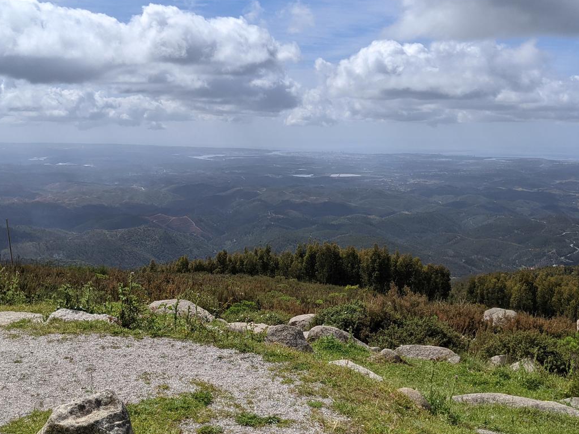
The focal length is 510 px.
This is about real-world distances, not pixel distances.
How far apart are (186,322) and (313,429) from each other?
6266 mm

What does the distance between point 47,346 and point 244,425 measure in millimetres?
5634

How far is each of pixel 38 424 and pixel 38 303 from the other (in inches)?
405

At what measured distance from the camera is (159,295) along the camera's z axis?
18.8 m

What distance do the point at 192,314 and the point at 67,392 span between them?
5.82 meters

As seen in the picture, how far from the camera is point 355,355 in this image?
1252 centimetres

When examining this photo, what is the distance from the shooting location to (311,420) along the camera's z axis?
7.41m

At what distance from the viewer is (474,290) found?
118 ft

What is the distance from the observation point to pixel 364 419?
7.44 m

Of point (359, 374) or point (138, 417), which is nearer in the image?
point (138, 417)

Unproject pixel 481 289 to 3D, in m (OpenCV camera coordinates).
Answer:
(13.68, 5.22, 35.53)

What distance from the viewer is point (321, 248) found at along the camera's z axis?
40.5 metres

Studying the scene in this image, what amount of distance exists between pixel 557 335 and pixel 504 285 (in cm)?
1997

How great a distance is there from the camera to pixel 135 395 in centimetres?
824

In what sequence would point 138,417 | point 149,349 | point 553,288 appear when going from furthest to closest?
point 553,288 → point 149,349 → point 138,417

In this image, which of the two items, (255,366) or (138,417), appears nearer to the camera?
(138,417)

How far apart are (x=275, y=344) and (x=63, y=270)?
16.2 m

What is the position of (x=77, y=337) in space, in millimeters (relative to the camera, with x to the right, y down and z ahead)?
(-4808, 2769, 11395)

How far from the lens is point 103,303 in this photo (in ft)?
49.3

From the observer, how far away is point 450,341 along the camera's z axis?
15356mm

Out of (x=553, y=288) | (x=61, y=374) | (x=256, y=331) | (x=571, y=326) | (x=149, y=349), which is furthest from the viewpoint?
(x=553, y=288)

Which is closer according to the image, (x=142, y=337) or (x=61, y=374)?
(x=61, y=374)

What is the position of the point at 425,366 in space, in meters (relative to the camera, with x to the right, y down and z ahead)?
(3.40, 3.76, 12.37)
